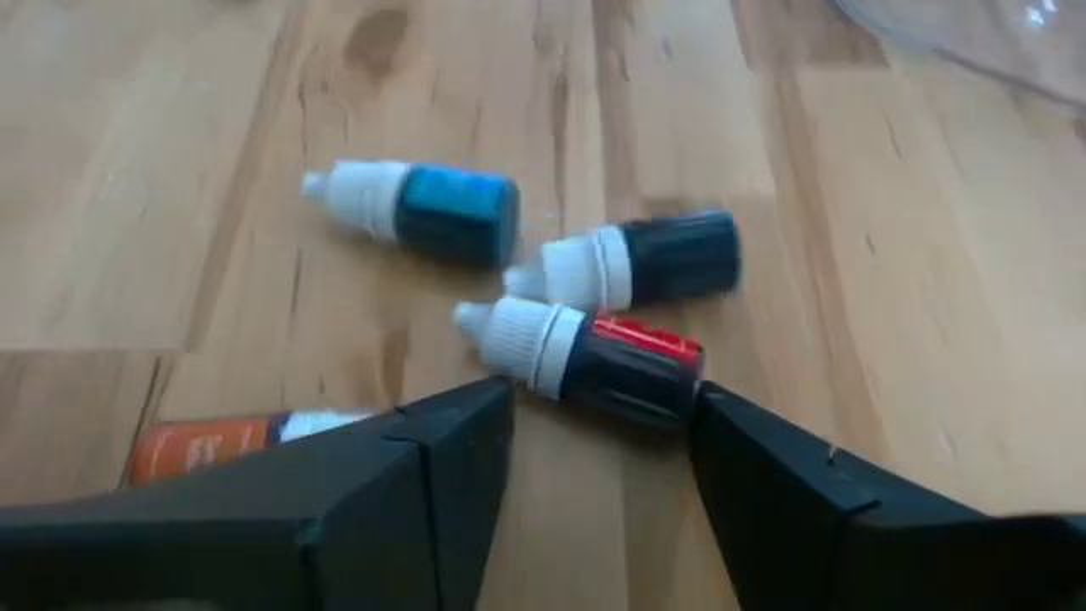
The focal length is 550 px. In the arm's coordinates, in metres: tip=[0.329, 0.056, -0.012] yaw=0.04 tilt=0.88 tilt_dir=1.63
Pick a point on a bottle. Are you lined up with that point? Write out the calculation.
Bottle: pixel (443, 211)
Where the gripper would land if lowered vertically: (606, 401)
Error right in the image ≈ -0.034 m
Error up in the image ≈ 0.035 m
Image right, in the arm's axes = (cos(yaw), sin(yaw)) = (cos(0.04), sin(0.04)) = (0.999, 0.040)
Image up, in the arm's axes = (-sin(yaw), cos(yaw)) = (-0.040, 0.999)
Move = error right * image right + error up * image up = -0.034 * (0.999, 0.040) + 0.035 * (-0.040, 0.999) = (-0.035, 0.034) m
Goal = tip + move = (0.329, 0.056) + (-0.035, 0.034) = (0.294, 0.090) m
Distance to move = sqrt((-0.035)^2 + 0.034^2) = 0.049 m
Lined up (within 0.02 m)? 0.049 >= 0.02, so no
